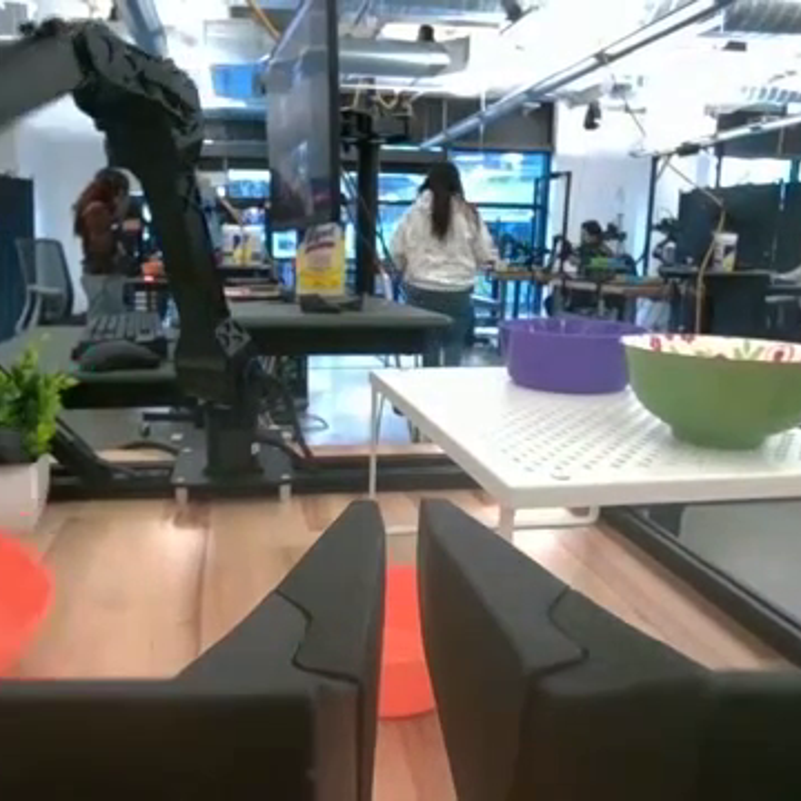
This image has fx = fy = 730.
<question>Need to know: does aligning with the bowl at (733,388) require a leftward move of the jaws?</question>
<answer>No</answer>
<question>how far till the fingertips are even with the bowl at (733,388)
Give it in inches. A rough figure will do. Digits only.</question>
<answer>10</answer>
